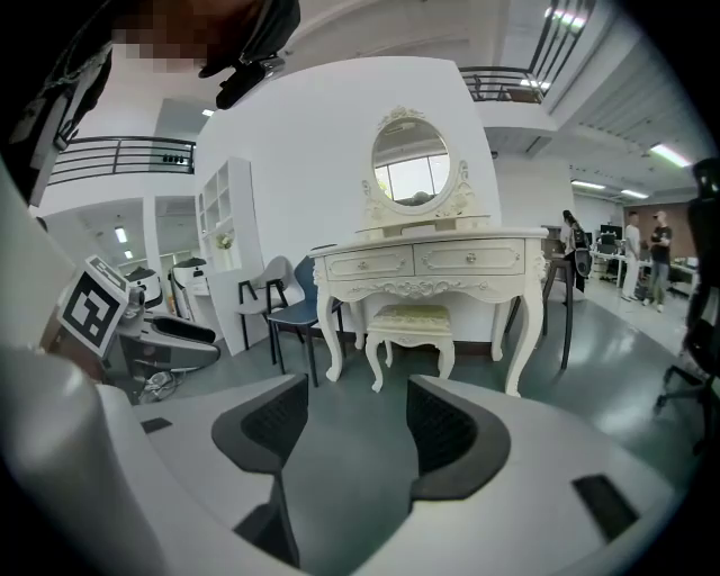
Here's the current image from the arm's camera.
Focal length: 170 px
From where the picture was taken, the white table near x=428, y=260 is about 529 mm away.
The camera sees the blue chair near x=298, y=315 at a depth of 899 mm.
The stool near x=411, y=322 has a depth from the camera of 622 mm.
